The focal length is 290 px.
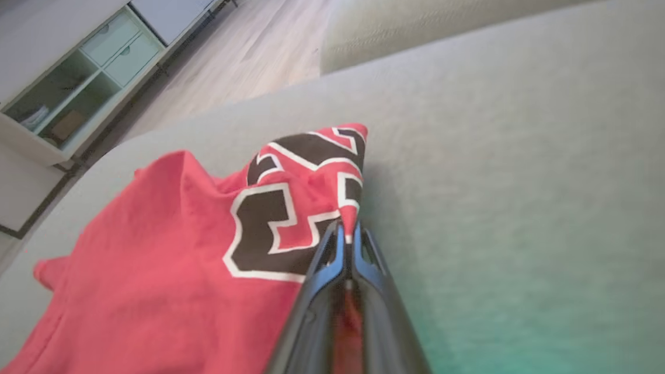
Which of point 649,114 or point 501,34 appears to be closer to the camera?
point 649,114

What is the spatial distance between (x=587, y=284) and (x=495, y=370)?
45 mm

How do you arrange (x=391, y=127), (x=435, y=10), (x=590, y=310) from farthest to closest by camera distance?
(x=435, y=10) > (x=391, y=127) > (x=590, y=310)

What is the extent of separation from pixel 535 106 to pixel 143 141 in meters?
0.470

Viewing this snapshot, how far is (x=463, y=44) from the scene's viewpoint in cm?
22.0

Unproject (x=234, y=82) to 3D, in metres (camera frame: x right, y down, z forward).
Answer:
(-0.497, -0.533, 1.527)

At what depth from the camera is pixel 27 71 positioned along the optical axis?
169.8cm

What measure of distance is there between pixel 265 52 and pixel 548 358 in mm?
1753

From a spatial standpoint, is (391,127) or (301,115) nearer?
(391,127)

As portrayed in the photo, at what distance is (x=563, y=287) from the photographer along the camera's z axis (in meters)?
0.096

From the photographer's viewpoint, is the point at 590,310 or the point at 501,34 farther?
the point at 501,34

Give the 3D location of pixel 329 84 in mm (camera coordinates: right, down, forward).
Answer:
(-2, -95, 275)

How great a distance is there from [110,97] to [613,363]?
7.843 feet

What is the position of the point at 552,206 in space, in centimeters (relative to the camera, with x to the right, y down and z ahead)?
(9.2, 0.8, 11.4)

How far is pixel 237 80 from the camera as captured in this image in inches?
60.31

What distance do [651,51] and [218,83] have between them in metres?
1.768

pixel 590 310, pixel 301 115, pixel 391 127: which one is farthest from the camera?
pixel 301 115

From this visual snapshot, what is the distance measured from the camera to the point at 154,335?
137 millimetres

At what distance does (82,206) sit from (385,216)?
16.86 inches

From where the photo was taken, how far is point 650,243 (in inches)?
3.61

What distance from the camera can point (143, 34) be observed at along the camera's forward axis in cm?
194.9

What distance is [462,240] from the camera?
123mm

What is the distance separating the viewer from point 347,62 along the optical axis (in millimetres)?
432
